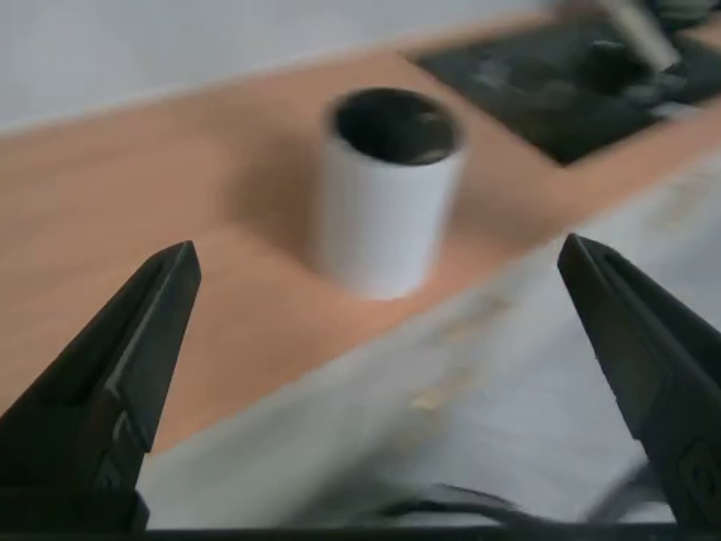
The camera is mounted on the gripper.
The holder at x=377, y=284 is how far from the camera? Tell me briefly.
The depth is 22.2 in.
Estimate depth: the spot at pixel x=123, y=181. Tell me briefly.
About 26.7 in from the camera.
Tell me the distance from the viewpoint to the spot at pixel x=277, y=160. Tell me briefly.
The spot at pixel x=277, y=160 sits about 29.2 in away.
